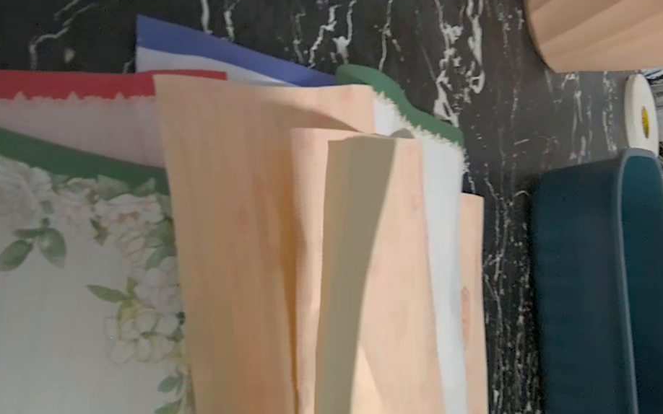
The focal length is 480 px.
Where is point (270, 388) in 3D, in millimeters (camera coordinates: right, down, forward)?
(-20, 57, 167)

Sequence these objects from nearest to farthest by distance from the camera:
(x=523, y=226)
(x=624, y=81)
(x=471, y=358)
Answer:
(x=471, y=358) < (x=523, y=226) < (x=624, y=81)

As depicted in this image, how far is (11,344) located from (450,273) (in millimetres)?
206

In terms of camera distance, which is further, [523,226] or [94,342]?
[523,226]

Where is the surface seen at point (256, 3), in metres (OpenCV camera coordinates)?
(-0.029, -0.075, 0.186)

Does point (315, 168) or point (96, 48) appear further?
point (315, 168)

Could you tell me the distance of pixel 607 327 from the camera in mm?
305

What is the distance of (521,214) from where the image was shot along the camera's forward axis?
35.4 cm

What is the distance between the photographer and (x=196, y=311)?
0.148 m

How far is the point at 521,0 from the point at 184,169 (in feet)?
1.090

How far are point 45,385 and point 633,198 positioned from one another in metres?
0.456

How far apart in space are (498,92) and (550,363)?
17.9 cm

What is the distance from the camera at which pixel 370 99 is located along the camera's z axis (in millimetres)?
208

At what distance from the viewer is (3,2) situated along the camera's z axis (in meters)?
0.126

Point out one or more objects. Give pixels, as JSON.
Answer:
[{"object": "stationery paper", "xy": [357, 237]}]

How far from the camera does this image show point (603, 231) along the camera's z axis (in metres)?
0.311

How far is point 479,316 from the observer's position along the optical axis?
294 millimetres

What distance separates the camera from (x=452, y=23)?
29.5cm
